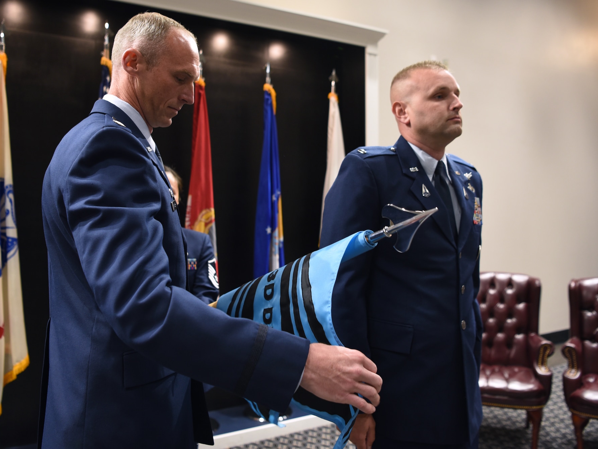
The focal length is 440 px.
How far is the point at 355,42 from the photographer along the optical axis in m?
3.53

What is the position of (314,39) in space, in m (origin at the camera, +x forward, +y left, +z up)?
(3.49, -0.12, 1.48)

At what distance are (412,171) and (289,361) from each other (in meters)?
1.01

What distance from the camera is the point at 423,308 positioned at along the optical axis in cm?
140

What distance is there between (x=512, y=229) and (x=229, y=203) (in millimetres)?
3210

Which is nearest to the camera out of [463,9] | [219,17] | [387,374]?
[387,374]

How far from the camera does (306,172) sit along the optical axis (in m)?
3.62

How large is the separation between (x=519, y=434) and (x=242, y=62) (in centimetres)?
329

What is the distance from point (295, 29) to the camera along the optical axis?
332cm

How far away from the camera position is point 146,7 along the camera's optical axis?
2861 mm

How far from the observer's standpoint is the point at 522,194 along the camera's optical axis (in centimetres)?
486

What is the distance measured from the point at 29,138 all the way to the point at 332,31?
2.29 m

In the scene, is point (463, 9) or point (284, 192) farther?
point (463, 9)

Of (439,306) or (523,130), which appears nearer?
(439,306)

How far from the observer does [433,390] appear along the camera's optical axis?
1397mm

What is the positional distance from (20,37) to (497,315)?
3771 mm

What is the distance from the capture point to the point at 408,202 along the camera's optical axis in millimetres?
1477

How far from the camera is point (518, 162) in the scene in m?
4.80

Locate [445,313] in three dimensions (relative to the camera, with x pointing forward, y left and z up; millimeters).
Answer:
(1422, -475, -289)

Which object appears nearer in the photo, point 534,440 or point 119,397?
point 119,397

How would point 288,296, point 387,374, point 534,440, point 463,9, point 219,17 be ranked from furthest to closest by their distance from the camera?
1. point 463,9
2. point 219,17
3. point 534,440
4. point 387,374
5. point 288,296

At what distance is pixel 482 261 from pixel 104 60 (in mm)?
3909

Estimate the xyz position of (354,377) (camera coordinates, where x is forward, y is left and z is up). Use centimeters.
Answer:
(71, -9, -25)
